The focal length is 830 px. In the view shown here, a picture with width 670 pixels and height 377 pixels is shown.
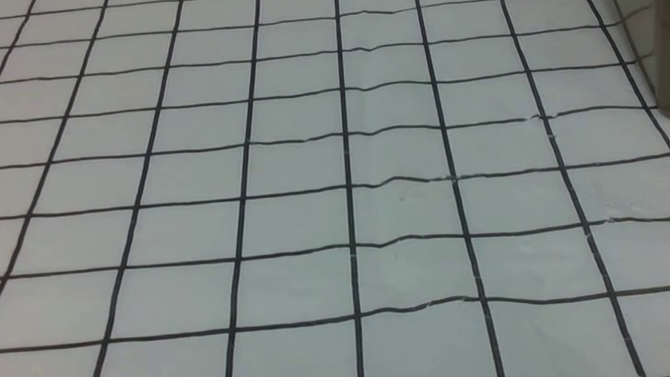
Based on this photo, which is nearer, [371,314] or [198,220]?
[371,314]

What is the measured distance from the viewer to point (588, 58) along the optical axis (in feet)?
1.436

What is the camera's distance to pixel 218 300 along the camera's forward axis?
0.328 m

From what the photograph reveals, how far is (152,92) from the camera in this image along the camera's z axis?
45.6 cm

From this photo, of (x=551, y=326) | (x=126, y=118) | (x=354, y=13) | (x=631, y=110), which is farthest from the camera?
(x=354, y=13)

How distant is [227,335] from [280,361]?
0.085 feet

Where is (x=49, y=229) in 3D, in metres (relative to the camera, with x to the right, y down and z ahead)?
(-0.127, 0.019, 0.373)

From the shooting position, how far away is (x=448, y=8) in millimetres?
494

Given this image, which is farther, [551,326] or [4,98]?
[4,98]

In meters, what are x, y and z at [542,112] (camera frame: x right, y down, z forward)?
(0.100, -0.036, 0.404)

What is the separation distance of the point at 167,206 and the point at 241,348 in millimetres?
97

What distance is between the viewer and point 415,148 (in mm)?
392

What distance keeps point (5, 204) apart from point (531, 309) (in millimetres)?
244

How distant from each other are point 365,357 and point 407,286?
3.8cm

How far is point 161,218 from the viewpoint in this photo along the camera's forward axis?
1.218ft

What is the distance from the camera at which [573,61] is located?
1.431 ft

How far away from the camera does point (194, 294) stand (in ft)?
1.088

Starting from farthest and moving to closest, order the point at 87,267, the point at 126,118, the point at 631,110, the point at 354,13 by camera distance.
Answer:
1. the point at 354,13
2. the point at 126,118
3. the point at 631,110
4. the point at 87,267

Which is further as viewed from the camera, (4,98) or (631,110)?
(4,98)

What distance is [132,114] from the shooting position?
0.440 metres

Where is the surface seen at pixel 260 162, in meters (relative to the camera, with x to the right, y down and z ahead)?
(-0.035, -0.012, 0.397)

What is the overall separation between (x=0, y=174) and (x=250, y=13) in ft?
0.595

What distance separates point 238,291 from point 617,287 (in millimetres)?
147
